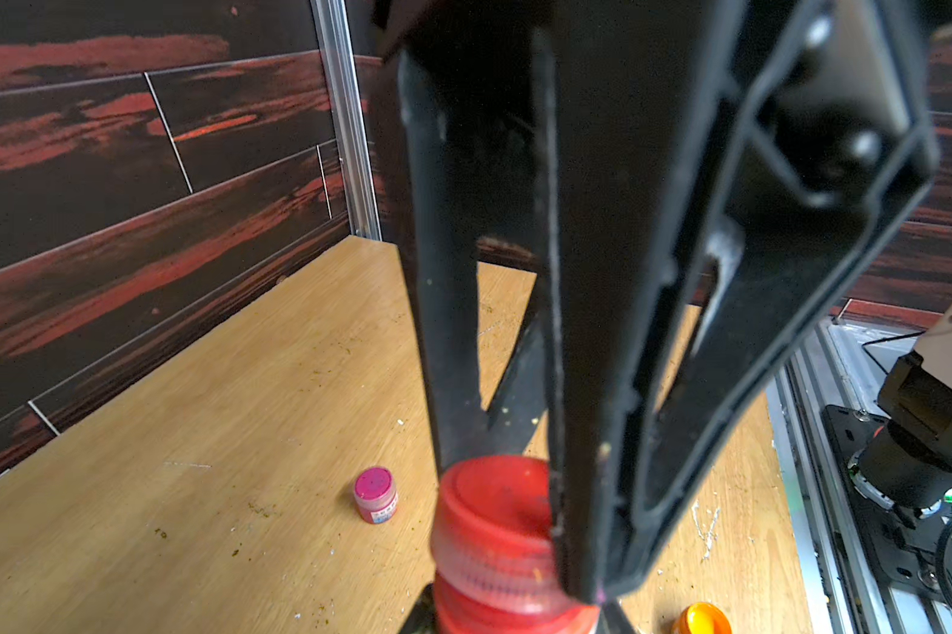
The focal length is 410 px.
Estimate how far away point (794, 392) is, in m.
0.505
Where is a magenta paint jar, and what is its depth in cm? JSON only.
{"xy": [373, 483], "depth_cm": 33.6}
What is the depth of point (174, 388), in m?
0.446
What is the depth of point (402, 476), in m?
0.383
